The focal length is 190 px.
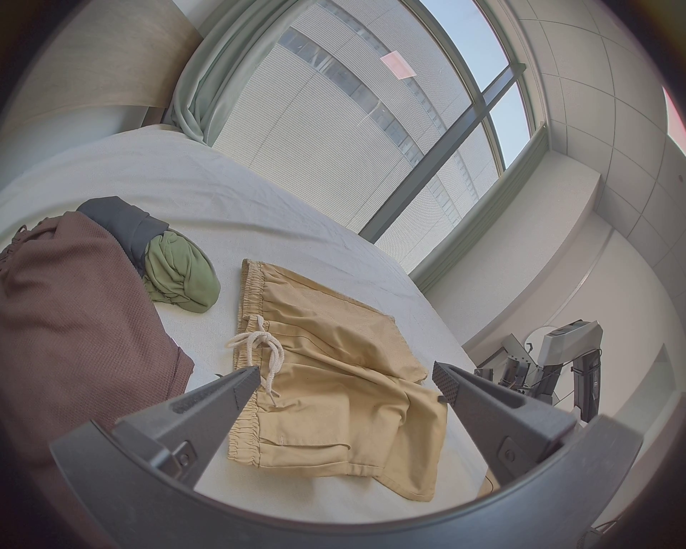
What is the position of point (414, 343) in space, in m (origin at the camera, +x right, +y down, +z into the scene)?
(0.246, 0.234, 0.581)

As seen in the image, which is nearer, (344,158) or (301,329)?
(301,329)

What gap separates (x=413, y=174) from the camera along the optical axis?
1333 mm

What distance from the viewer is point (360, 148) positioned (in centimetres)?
111.9

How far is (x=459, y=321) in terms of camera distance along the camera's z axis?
69.31 inches

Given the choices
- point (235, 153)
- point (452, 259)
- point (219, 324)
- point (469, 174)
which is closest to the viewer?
point (219, 324)

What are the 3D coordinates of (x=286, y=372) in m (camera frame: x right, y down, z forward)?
(-0.071, 0.126, 0.215)

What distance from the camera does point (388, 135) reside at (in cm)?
110.9

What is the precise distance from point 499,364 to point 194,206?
9.574ft

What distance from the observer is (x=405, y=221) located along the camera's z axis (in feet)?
5.024

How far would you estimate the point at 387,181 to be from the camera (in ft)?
4.445

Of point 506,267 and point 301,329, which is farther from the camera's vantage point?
point 506,267

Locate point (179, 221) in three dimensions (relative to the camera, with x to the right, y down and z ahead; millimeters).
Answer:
(-312, -102, 277)

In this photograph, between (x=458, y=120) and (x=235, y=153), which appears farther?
(x=458, y=120)

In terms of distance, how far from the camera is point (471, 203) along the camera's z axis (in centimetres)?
161.6

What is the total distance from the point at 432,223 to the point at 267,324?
1797mm

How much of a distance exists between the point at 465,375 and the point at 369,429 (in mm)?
251

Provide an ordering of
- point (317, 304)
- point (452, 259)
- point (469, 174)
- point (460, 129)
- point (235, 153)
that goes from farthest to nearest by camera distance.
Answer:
point (452, 259)
point (469, 174)
point (460, 129)
point (235, 153)
point (317, 304)

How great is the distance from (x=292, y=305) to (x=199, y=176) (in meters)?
0.538

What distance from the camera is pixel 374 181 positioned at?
1322 mm

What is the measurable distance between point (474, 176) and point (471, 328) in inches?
60.57

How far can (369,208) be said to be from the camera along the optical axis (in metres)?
1.467

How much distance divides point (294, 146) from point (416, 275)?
5.197ft
